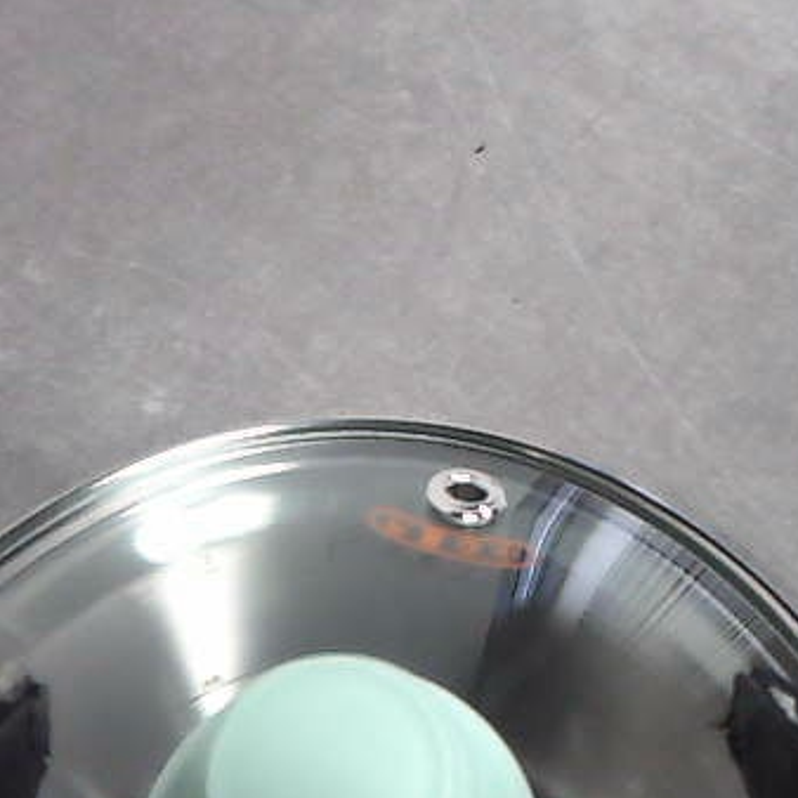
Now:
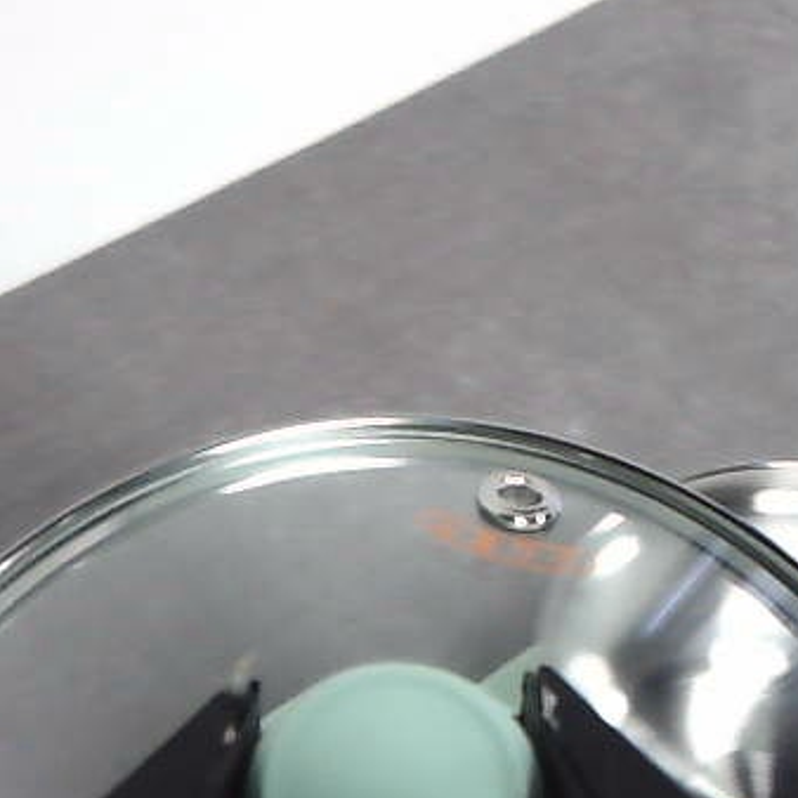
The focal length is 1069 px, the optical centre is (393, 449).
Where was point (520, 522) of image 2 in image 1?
moved
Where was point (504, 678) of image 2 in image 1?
moved
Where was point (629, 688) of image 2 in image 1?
moved
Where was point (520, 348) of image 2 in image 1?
[80, 299]
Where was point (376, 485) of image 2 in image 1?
moved
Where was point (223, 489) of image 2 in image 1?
moved
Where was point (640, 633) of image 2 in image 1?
moved
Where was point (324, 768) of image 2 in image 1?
moved
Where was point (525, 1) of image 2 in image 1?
out of view
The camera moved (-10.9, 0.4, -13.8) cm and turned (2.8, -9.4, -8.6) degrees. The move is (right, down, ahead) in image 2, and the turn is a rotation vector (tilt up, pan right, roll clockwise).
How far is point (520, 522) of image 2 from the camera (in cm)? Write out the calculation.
In image 1: it moved, so can't triangulate
Estimated depth ≈ 16.9 cm
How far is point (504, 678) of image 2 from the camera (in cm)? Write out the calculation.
In image 1: it moved, so can't triangulate
Estimated depth ≈ 15.5 cm
